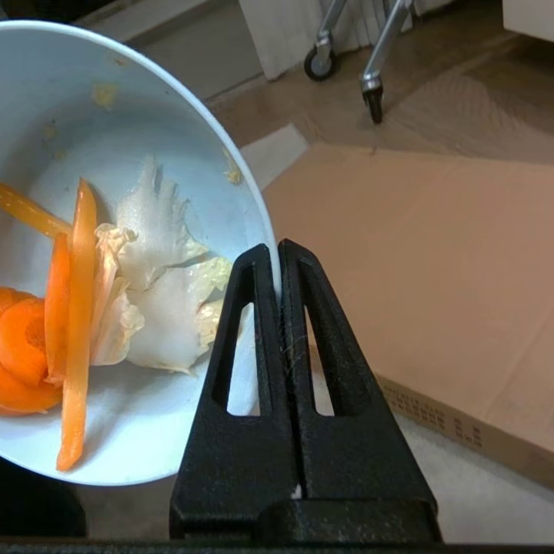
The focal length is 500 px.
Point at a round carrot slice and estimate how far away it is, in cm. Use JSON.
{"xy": [19, 333], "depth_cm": 15.9}
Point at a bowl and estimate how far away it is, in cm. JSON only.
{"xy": [29, 105], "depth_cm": 15.0}
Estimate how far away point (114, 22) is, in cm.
299.3
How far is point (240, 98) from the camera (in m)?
1.747
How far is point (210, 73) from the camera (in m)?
2.129
